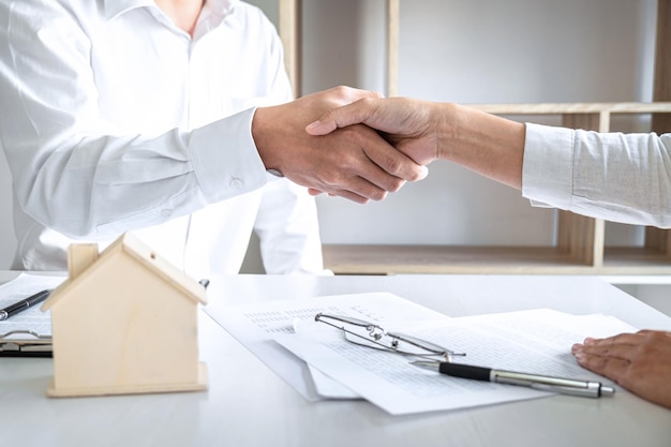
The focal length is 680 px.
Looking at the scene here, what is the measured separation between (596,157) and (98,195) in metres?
0.81

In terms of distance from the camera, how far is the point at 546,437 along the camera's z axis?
0.55 metres

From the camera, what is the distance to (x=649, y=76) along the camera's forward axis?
2.20m

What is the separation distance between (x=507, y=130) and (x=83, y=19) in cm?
90

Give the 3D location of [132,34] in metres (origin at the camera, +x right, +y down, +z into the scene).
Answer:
(-0.45, -0.41, 1.50)

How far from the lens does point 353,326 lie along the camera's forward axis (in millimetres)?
833

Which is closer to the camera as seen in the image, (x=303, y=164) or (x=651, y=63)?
(x=303, y=164)

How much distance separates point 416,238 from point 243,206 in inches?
31.7

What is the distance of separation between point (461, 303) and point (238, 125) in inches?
17.6

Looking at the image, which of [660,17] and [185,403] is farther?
[660,17]

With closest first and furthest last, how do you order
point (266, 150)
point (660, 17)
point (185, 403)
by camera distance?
1. point (185, 403)
2. point (266, 150)
3. point (660, 17)

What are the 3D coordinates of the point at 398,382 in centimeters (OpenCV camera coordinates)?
(6, 15, 64)

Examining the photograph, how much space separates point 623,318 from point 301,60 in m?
1.51

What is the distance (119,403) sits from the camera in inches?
24.0

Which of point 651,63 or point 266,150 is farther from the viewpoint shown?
point 651,63

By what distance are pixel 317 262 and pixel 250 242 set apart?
49 cm

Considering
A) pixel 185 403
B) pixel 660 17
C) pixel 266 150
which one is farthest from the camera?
pixel 660 17

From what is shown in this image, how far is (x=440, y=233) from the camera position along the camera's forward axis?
7.53 feet

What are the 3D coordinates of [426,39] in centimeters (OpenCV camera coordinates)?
(29, -60, 221)

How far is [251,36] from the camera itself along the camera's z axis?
5.65 feet

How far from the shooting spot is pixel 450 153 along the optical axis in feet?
3.62

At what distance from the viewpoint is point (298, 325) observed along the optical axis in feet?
2.75

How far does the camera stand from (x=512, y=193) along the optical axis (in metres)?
2.29
